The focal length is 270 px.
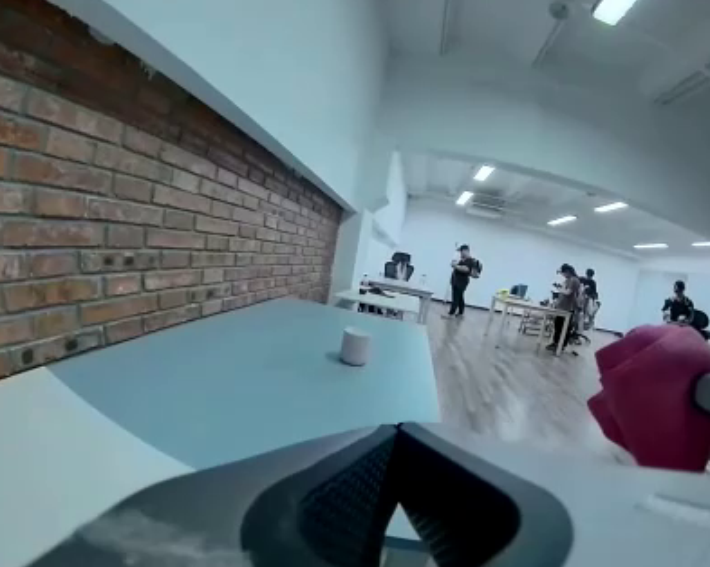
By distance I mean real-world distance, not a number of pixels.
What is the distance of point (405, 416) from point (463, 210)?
5056 mm

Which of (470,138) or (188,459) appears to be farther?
(470,138)

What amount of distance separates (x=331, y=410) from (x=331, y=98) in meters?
1.384

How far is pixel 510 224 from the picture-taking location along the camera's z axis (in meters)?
4.752

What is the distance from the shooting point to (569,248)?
14.769 ft

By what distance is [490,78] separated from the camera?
191.6 centimetres

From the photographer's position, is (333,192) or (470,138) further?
(470,138)

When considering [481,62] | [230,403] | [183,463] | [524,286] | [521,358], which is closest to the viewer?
[183,463]

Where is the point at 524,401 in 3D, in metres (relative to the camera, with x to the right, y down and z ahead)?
(1.472, 1.051, 2.003)

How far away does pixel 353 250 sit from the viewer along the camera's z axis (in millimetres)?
2247

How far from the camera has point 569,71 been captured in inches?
66.72

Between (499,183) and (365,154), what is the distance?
131.11 inches

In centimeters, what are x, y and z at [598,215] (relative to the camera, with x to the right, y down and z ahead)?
(460.1, -133.2, 393.7)

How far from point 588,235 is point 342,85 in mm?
5724

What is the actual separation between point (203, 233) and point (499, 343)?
13.034 ft

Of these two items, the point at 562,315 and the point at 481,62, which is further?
the point at 562,315

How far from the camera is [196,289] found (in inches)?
32.90

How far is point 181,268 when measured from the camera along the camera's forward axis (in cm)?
75.8

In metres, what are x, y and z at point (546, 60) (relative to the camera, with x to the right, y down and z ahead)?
(1.700, -2.092, 1.726)

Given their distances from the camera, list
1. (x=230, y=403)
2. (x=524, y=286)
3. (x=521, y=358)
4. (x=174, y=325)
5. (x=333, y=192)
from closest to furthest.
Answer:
(x=230, y=403)
(x=174, y=325)
(x=333, y=192)
(x=521, y=358)
(x=524, y=286)

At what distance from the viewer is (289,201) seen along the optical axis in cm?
135.4

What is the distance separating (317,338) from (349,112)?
136.7 centimetres

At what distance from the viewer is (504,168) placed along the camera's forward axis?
6.933ft
